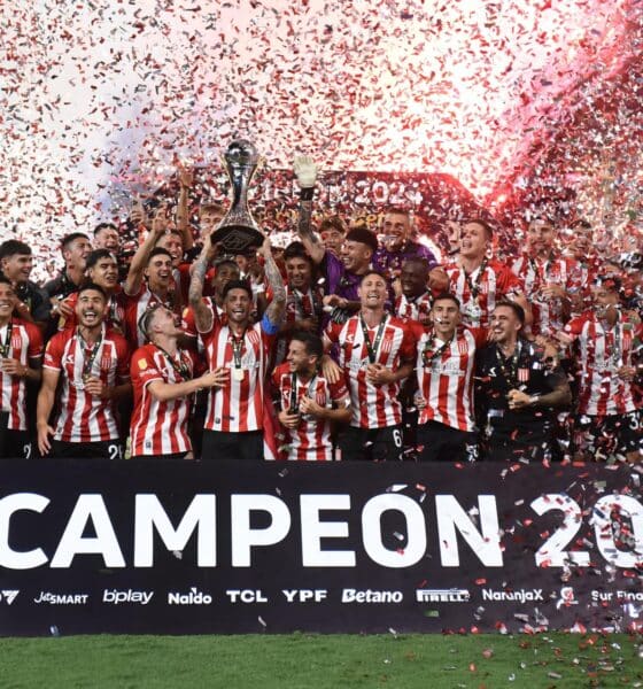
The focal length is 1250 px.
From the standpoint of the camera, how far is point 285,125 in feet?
41.0

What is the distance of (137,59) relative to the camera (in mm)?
12359

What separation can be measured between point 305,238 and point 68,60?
4548 mm

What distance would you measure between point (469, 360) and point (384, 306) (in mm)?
701

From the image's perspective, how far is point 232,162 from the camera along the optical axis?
8.59 m

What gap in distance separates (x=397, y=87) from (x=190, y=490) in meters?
6.73

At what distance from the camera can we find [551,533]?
7.01 m

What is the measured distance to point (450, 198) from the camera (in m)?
12.7

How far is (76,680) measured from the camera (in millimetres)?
5711

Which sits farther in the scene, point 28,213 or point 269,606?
point 28,213

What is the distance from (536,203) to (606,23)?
1.92 m

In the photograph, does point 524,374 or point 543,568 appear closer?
point 543,568

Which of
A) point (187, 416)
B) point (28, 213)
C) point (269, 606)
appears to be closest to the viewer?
point (269, 606)

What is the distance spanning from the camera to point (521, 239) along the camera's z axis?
12453mm

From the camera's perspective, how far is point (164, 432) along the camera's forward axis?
8008mm

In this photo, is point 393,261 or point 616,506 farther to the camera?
point 393,261

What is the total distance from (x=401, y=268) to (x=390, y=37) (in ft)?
13.2

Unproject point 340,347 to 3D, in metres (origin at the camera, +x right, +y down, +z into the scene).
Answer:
(0.13, 0.02, 8.62)

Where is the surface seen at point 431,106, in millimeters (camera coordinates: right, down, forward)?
(1099, -2388, 12555)

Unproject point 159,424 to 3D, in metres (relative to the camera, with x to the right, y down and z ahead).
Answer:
(-1.04, 0.51, 8.02)

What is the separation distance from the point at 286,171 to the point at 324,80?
1.03 meters

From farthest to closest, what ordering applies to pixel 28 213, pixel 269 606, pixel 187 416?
pixel 28 213
pixel 187 416
pixel 269 606

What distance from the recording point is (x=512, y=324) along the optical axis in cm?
855
